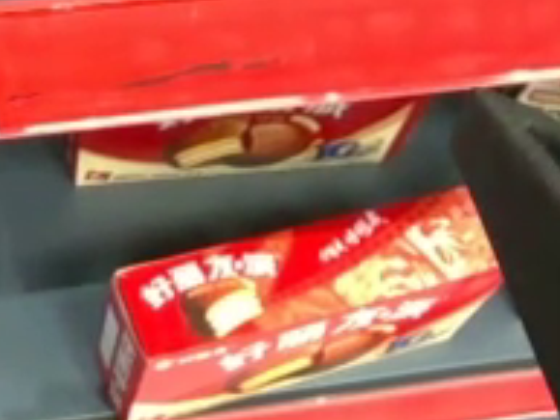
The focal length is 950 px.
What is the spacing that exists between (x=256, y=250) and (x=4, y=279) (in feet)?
0.54

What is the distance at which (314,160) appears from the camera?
0.67 metres

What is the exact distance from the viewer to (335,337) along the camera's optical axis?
0.55m

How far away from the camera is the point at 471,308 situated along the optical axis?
596 millimetres

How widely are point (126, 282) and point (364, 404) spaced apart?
0.611 ft

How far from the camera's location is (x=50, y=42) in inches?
8.81

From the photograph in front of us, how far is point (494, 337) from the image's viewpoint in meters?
0.64

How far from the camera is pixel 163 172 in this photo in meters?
0.63

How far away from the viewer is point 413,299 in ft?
1.80

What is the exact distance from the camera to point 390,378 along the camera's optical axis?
60.7 cm

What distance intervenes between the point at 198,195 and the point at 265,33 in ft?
1.29

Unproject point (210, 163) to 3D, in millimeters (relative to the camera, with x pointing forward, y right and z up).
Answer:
(638, -46, 30)

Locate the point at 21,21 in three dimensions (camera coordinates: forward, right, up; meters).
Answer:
(0.218, -0.060, 0.045)

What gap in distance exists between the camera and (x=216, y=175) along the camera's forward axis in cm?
64.5

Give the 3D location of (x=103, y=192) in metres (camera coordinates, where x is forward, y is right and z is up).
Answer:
(0.617, -0.114, 0.010)
